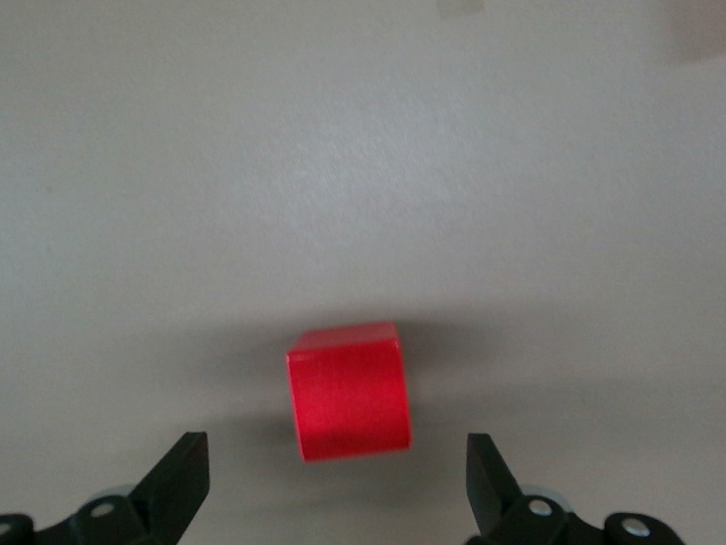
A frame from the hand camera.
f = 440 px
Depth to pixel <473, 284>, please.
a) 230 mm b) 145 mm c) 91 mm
a)
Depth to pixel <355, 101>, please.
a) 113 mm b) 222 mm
b)
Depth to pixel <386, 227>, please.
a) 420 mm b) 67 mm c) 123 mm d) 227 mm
d)
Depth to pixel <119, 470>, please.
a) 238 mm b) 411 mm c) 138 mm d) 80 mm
a)
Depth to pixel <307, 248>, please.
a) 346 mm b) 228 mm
b)
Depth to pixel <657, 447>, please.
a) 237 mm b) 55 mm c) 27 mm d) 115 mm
a)
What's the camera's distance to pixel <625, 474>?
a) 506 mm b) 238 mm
b)
